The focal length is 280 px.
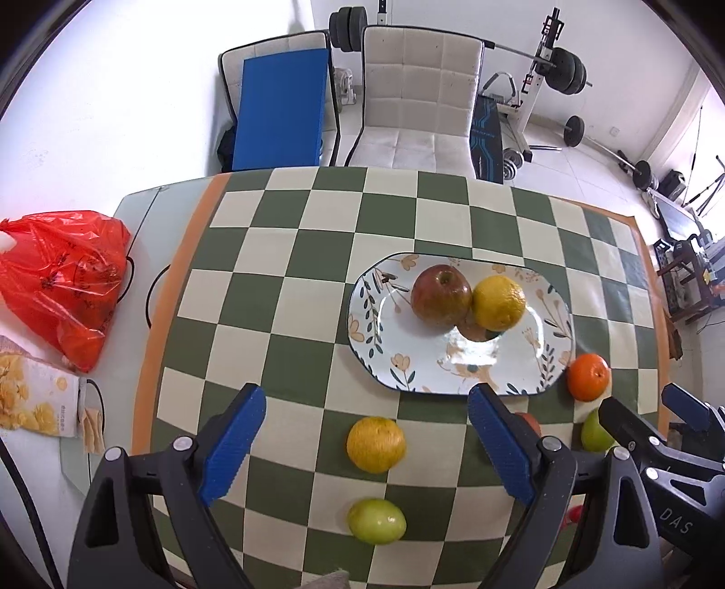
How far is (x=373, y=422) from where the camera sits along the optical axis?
23.8cm

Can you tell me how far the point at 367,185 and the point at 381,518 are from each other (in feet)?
1.36

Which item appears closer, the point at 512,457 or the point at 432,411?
the point at 512,457

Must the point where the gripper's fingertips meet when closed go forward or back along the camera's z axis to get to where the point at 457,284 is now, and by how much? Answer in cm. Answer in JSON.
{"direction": "forward", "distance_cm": 12.4}

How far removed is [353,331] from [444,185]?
0.860 ft

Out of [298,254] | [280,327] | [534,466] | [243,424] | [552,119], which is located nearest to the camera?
[534,466]

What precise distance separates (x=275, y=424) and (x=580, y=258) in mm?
480

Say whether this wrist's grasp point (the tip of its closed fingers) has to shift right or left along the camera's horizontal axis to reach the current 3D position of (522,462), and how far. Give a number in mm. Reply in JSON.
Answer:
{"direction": "right", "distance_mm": 48}

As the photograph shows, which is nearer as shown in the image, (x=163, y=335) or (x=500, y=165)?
(x=163, y=335)

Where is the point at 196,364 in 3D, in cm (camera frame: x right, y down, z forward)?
(-21.2, 7.2, 29.9)

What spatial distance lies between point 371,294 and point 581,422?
32.0 cm

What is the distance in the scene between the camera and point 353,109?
1.56 meters

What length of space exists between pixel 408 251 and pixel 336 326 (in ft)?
0.42

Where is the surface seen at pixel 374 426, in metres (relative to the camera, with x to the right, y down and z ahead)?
(0.008, 0.107, 0.234)

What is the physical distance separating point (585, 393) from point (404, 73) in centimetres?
95.5

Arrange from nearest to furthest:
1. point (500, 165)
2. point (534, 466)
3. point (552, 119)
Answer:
1. point (534, 466)
2. point (500, 165)
3. point (552, 119)

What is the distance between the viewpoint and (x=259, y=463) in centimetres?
25.9

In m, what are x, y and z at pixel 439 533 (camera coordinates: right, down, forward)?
(0.082, 0.250, 0.224)

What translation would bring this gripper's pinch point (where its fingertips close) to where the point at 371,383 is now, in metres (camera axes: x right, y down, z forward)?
(0.007, 0.046, 0.157)

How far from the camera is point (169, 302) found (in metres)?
0.33

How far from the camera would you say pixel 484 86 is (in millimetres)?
1299

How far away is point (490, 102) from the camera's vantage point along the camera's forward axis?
125.1cm

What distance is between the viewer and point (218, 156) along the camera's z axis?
0.79m

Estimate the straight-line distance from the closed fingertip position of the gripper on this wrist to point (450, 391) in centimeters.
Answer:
15.9

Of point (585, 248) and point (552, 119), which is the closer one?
point (585, 248)

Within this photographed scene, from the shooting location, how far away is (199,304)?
0.33 meters

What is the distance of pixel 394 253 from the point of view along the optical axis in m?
0.34
